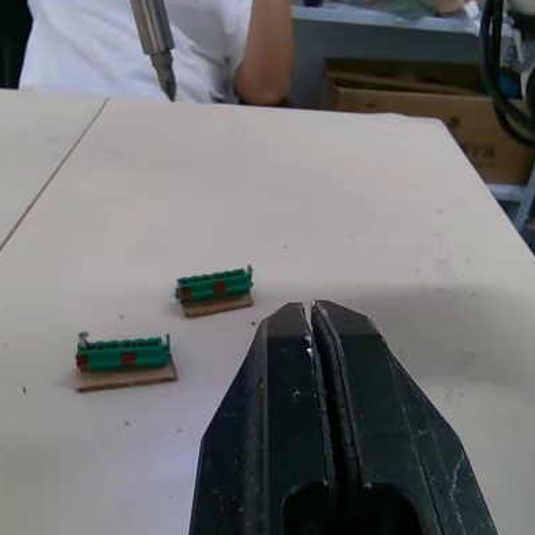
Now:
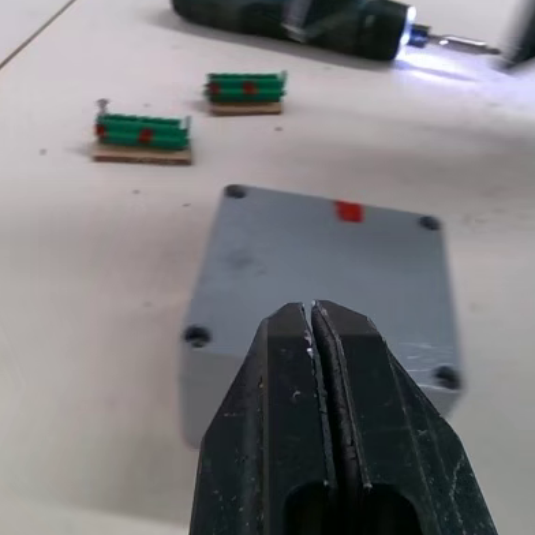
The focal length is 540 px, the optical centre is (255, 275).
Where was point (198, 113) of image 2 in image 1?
[173, 320]
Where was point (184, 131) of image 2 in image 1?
[165, 348]
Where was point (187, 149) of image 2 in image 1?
[170, 364]
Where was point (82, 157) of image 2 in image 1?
[67, 390]
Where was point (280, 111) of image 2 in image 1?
[251, 302]
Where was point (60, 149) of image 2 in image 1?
[43, 384]
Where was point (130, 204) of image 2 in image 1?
[124, 439]
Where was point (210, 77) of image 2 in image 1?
[181, 282]
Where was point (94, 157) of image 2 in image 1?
[79, 389]
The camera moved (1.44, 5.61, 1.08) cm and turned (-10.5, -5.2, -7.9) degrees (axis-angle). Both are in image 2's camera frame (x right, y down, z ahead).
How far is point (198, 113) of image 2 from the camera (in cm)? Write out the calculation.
Same point in image 1: (173, 320)
Lens distortion: small
With the camera's turn undone = (173, 320) rotated by (10.5, 5.2, 7.9) degrees = (224, 213)
Parallax in y = 213 - 113 = 100 px
Pixels from centre = 213 - 275 = -62 px
Depth = (focal length · move down - pixels from centre · move ahead) / parallax = (540 · 5.61 - (-62) · 1.08) / 100 = (3029.4 - (-66.96)) / 100 = 3096.36 / 100 = 31.0 cm
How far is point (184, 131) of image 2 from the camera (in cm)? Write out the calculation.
Same point in image 1: (165, 348)
Lens distortion: small
With the camera's turn undone = (165, 348) rotated by (10.5, 5.2, 7.9) degrees = (213, 239)
Parallax in y = 239 - 131 = 108 px
Pixels from centre = 239 - 275 = -36 px
Depth = (focal length · move down - pixels from centre · move ahead) / parallax = (540 · 5.61 - (-36) · 1.08) / 108 = (3029.4 - (-38.88)) / 108 = 3068.28 / 108 = 28.4 cm
